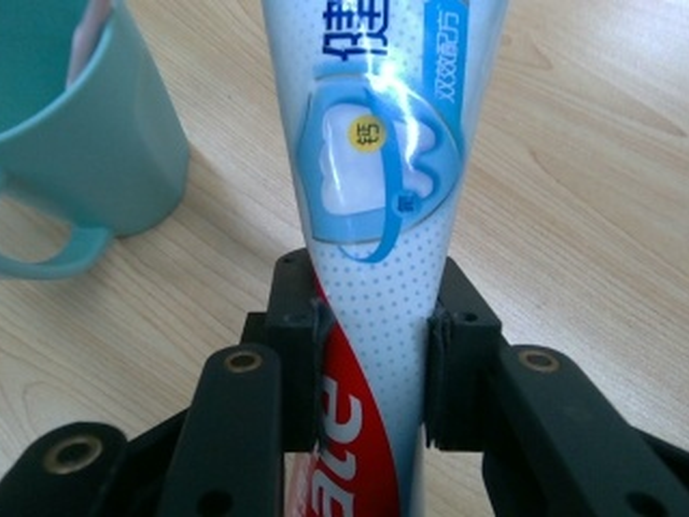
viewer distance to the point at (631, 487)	5 centimetres
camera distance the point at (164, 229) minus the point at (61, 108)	10 centimetres
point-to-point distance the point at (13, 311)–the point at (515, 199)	25 centimetres
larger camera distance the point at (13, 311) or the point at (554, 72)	the point at (554, 72)
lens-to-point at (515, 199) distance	23 centimetres
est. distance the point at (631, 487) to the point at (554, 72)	25 centimetres
